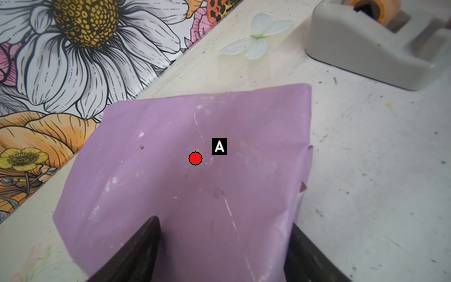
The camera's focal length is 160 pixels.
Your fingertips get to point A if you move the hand 0.016 metres left, 0.026 metres up and 0.029 metres forward.
